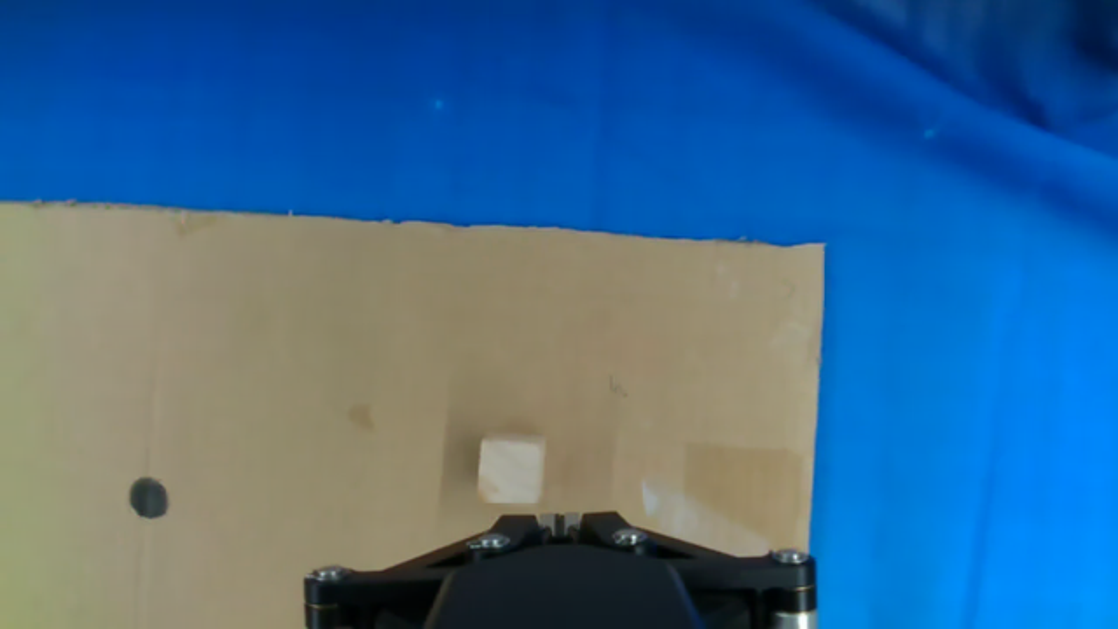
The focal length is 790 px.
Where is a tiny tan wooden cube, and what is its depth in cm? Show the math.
Position in the image: (510, 469)
Edge pixels: (511, 435), (511, 504)
Apparent size = 504 - 435 = 69 px
True size ≈ 3.3 cm
Distance from the camera = focal length · true size / apparent size = 790 · 3.3 / 69 = 37.8 cm
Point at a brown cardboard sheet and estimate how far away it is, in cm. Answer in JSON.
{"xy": [276, 360], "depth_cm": 42.8}
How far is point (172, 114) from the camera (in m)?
0.438
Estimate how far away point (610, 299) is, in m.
0.422
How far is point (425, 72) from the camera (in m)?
0.431
